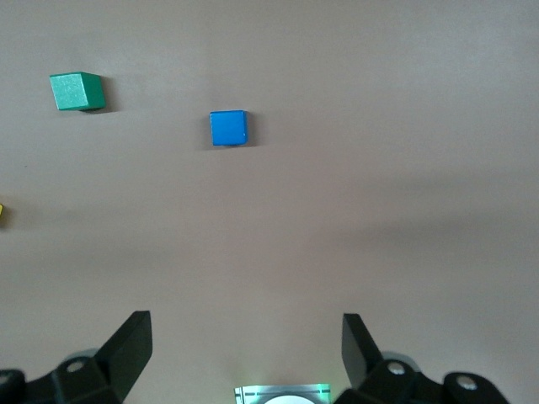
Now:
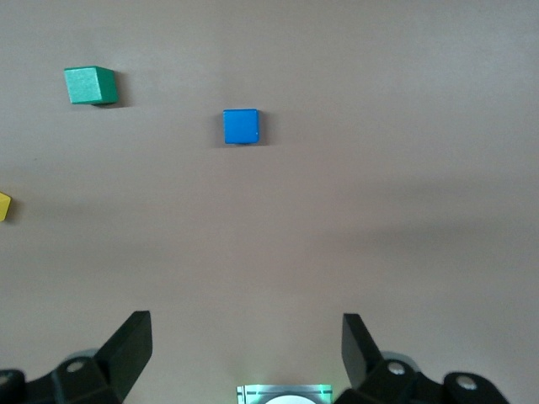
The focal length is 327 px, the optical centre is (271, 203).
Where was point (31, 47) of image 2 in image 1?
[17, 55]
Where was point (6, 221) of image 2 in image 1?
[0, 229]
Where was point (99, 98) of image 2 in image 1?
[86, 103]
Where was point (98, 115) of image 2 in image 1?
[86, 121]
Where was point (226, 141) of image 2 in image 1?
[214, 143]
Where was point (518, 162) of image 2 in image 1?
[508, 155]
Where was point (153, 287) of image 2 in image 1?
[147, 291]
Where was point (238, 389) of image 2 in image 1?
[236, 390]
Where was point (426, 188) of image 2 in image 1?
[417, 185]
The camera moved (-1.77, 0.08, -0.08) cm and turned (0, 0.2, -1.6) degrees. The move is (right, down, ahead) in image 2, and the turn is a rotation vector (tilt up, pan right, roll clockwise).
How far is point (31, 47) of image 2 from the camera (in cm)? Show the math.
Match in image 1: (17, 55)
Lens distortion: small
With the camera's turn undone = (17, 55) rotated by (0, -0.2, 1.6) degrees = (19, 48)
Shift in x = 19 - 31 = -12 px
Pixels from centre = 19 - 271 = -252 px
Depth = (focal length · move right - pixels from centre · move ahead) / shift = (327 · (-1.77) - (-252) · (-0.08)) / (-12) = (-578.79 - 20.16) / (-12) = -598.95 / (-12) = 49.9 cm
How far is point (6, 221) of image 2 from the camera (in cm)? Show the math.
Match in image 1: (0, 229)
Lens distortion: small
With the camera's turn undone = (0, 229) rotated by (0, -0.2, 1.6) degrees = (-3, 221)
Shift in x = -3 - 6 = -9 px, too small to triangulate
Depth by eye ≈ 58.5 cm
